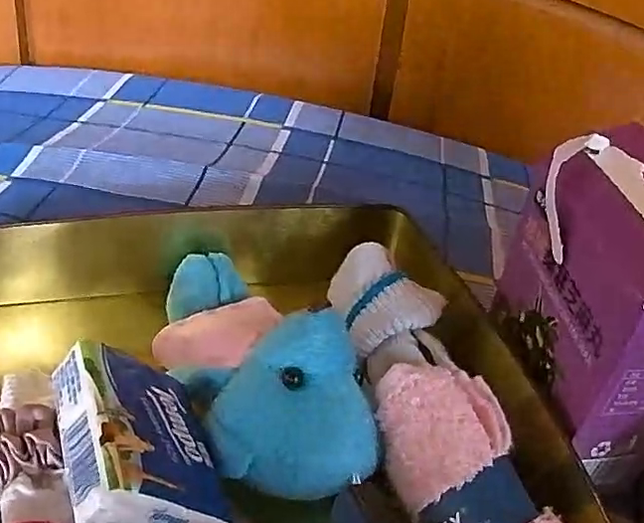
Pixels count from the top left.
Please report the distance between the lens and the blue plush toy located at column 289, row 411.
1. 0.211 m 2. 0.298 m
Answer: 1
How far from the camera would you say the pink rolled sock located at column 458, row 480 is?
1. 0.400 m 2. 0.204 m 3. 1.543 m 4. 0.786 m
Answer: 2
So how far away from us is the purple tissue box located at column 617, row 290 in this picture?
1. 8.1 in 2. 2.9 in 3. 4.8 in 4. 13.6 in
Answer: 1
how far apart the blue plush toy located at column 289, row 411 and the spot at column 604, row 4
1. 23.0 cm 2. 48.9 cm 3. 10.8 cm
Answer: 2
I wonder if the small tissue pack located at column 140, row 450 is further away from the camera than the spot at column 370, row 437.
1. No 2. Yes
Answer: 1
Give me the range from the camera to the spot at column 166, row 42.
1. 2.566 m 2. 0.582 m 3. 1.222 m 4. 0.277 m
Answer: 2
